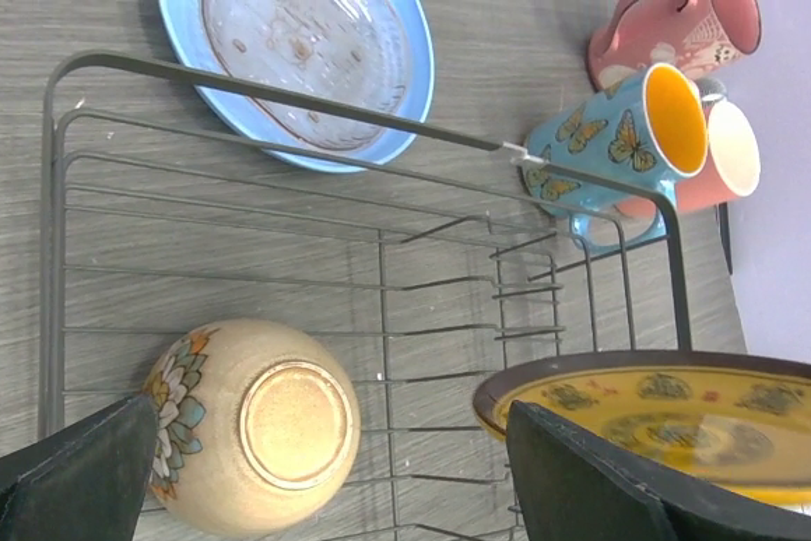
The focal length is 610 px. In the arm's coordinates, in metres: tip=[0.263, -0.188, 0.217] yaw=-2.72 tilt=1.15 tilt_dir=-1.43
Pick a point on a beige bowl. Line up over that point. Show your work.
Beige bowl: pixel (250, 390)
Going straight down, the gripper lands at: (128, 437)
Offset right in the picture ≈ 0.030 m
Offset up in the picture ≈ 0.017 m
Picture right, in the arm's axes = (cos(yaw), sin(yaw)) = (cos(-2.72), sin(-2.72)) = (-0.912, -0.409)
Picture up, in the arm's axes = (-sin(yaw), cos(yaw)) = (0.409, -0.912)
Move = offset right · picture right + offset up · picture up = 0.030 · (-0.912, -0.409) + 0.017 · (0.409, -0.912) = (-0.020, -0.028) m
Target = tip + move = (0.263, -0.188) + (-0.020, -0.028) = (0.243, -0.216) m
Length of the move = √((-0.020)² + (-0.028)²) = 0.034 m
Already lined up (within 0.02 m)? 0.034 ≥ 0.02, so no
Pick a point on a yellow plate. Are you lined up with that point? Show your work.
Yellow plate: pixel (741, 418)
Going straight down, the gripper lands at: (128, 437)
Offset right in the picture ≈ 0.166 m
Offset up in the picture ≈ 0.002 m
Picture right, in the arm's axes = (cos(yaw), sin(yaw)) = (cos(-2.72), sin(-2.72)) = (-0.912, -0.409)
Picture up, in the arm's axes = (-sin(yaw), cos(yaw)) = (0.409, -0.912)
Move = offset right · picture right + offset up · picture up = 0.166 · (-0.912, -0.409) + 0.002 · (0.409, -0.912) = (-0.151, -0.070) m
Target = tip + move = (0.263, -0.188) + (-0.151, -0.070) = (0.112, -0.258) m
Length of the move = √((-0.151)² + (-0.070)²) = 0.166 m
Lined up (within 0.02 m)? 0.166 ≥ 0.02, so no
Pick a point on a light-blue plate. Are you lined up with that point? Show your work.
Light-blue plate: pixel (337, 49)
Going straight down, the gripper lands at: (128, 437)
Offset right in the picture ≈ 0.118 m
Offset up in the picture ≈ 0.266 m
Picture right, in the arm's axes = (cos(yaw), sin(yaw)) = (cos(-2.72), sin(-2.72)) = (-0.912, -0.409)
Picture up, in the arm's axes = (-sin(yaw), cos(yaw)) = (0.409, -0.912)
Move = offset right · picture right + offset up · picture up = 0.118 · (-0.912, -0.409) + 0.266 · (0.409, -0.912) = (0.001, -0.291) m
Target = tip + move = (0.263, -0.188) + (0.001, -0.291) = (0.264, -0.479) m
Length of the move = √(0.001² + (-0.291)²) = 0.291 m
Lined up (within 0.02 m)? 0.291 ≥ 0.02, so no
